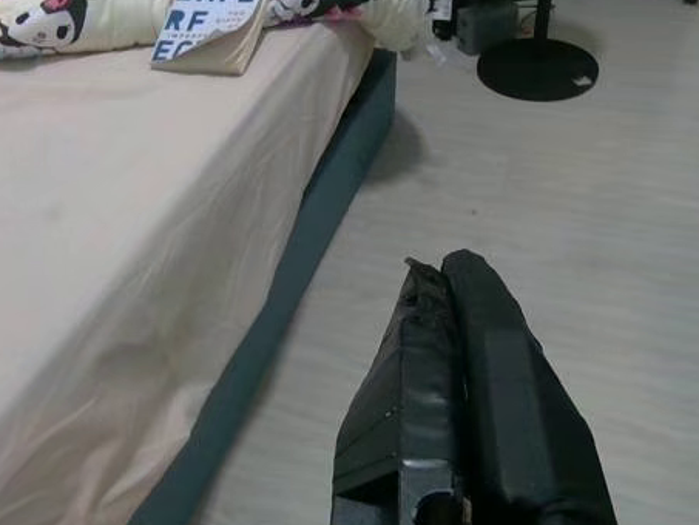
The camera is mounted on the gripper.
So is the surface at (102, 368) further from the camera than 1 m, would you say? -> Nope.
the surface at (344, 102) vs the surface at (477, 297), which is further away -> The surface at (344, 102).
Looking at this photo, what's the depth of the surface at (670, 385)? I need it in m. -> About 0.997 m.
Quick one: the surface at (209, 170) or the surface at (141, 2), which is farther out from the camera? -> The surface at (141, 2).
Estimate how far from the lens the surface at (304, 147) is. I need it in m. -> About 0.999 m.
